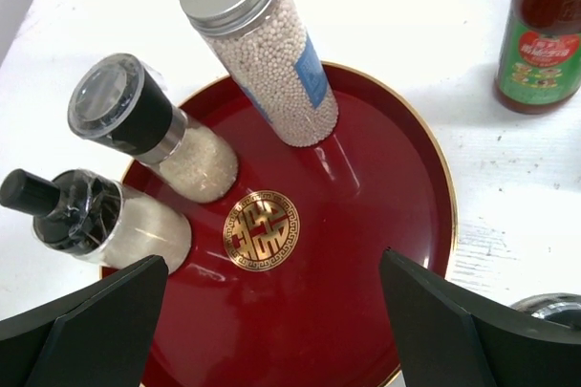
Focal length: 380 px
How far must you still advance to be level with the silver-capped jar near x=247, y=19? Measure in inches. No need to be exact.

5 in.

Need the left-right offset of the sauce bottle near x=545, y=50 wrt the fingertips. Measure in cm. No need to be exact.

Maybe 15 cm right.

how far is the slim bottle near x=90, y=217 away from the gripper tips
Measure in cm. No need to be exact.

About 16 cm.

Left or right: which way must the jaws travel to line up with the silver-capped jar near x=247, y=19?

Easy: left.

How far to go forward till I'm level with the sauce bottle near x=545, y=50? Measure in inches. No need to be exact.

I'd say 5 in.

